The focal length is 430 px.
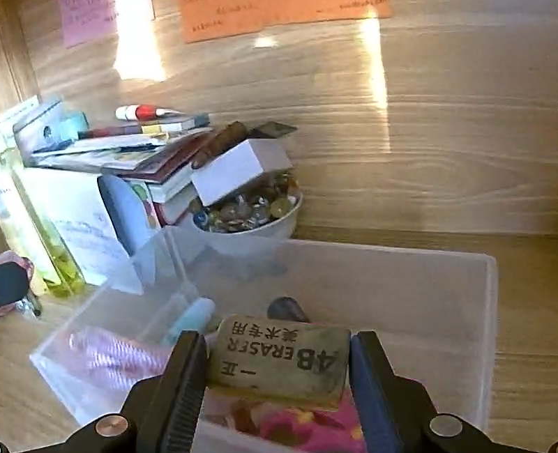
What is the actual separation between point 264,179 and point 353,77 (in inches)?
4.95

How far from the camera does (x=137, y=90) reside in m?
0.465

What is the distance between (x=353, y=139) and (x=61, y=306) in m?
0.348

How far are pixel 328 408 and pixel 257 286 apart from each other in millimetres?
230

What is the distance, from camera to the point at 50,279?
0.417m

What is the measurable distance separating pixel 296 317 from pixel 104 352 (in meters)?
0.143

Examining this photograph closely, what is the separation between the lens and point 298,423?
22.4 centimetres

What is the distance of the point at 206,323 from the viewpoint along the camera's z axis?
347 mm

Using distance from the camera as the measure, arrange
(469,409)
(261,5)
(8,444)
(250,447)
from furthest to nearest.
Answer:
(261,5), (8,444), (469,409), (250,447)

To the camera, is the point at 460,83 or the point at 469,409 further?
the point at 460,83

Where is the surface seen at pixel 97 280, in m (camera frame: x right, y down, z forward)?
(-0.198, 0.058, 0.440)

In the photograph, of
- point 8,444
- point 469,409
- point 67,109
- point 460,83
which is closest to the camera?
point 469,409

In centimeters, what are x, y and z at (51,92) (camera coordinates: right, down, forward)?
(-30.9, -18.6, 51.2)

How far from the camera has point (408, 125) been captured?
37.5 centimetres

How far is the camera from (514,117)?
0.330 metres

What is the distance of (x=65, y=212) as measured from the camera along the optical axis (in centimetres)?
38.7

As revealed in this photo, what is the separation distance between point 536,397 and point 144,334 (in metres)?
0.292

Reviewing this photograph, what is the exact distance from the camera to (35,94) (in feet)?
1.678

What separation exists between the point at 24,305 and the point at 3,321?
0.033m

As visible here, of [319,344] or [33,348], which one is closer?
[319,344]

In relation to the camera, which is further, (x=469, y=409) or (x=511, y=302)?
(x=511, y=302)

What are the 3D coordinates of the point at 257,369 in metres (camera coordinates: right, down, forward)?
(-0.006, 0.040, 0.115)

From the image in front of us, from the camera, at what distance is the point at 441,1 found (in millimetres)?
305
